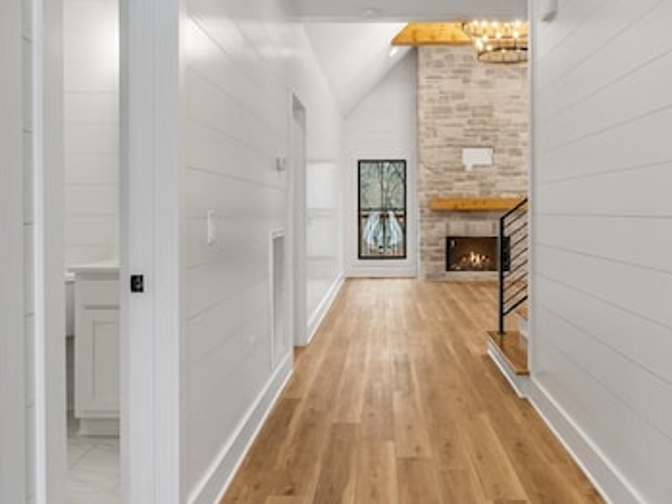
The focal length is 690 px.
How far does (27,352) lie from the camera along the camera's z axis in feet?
4.37

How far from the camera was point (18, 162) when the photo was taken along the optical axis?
1.26 meters

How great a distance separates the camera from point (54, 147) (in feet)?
4.60

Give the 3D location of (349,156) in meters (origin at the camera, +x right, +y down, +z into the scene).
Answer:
(0.25, -1.69, 12.08)

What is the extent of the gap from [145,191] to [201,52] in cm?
62

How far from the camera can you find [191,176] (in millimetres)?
2457

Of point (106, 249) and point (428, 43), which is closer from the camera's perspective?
point (106, 249)

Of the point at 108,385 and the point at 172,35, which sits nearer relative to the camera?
the point at 172,35

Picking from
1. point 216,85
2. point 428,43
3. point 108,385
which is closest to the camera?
point 216,85

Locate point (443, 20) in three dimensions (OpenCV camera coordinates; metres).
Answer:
(0.87, -1.86, 5.40)

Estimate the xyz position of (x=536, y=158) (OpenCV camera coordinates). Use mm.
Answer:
(1194, -557, 4017)

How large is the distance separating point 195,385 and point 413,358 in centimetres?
320

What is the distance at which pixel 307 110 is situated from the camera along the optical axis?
647cm

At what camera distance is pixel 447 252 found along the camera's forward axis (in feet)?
37.3

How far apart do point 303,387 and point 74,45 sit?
2.52 meters

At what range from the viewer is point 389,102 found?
39.4ft

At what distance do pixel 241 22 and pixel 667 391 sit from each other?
249 cm

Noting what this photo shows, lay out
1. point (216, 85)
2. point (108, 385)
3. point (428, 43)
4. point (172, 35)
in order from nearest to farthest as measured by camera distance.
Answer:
point (172, 35) < point (216, 85) < point (108, 385) < point (428, 43)

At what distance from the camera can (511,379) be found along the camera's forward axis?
4.61 m

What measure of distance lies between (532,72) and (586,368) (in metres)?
1.90

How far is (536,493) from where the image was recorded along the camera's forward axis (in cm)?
285

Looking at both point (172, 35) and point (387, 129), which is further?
point (387, 129)

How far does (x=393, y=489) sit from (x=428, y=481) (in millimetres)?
168
